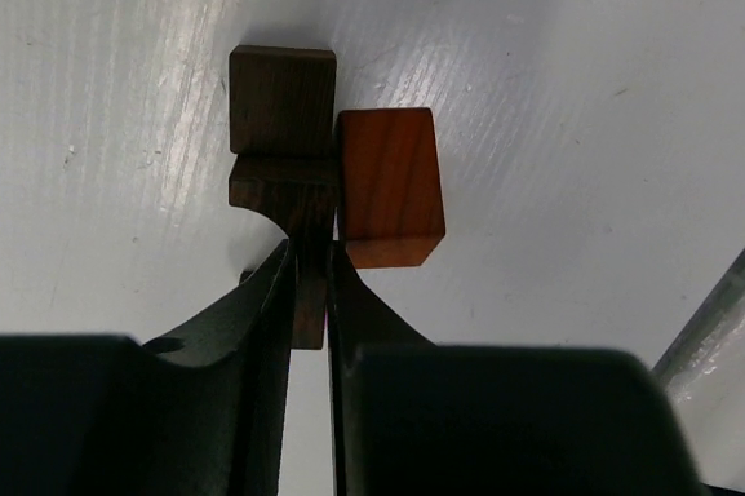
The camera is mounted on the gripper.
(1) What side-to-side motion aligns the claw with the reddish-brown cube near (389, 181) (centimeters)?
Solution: 2.3 cm to the right
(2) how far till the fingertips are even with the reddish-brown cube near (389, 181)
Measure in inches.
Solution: about 0.6 in
